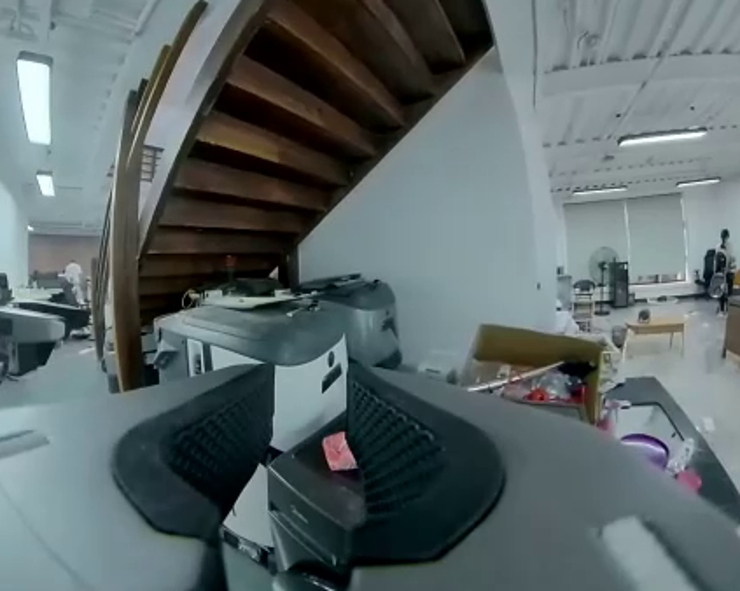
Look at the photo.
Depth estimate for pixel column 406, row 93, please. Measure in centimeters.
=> It's roughly 136 centimeters from the lens.
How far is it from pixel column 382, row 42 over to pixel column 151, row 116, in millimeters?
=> 1227 millimeters or so.
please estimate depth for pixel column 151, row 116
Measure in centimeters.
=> Estimated at 83 centimeters.
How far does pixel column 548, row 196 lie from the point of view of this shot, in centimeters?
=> Close to 184 centimeters.
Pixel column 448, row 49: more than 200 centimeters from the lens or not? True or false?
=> false
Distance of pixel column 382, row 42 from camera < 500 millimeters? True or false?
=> false
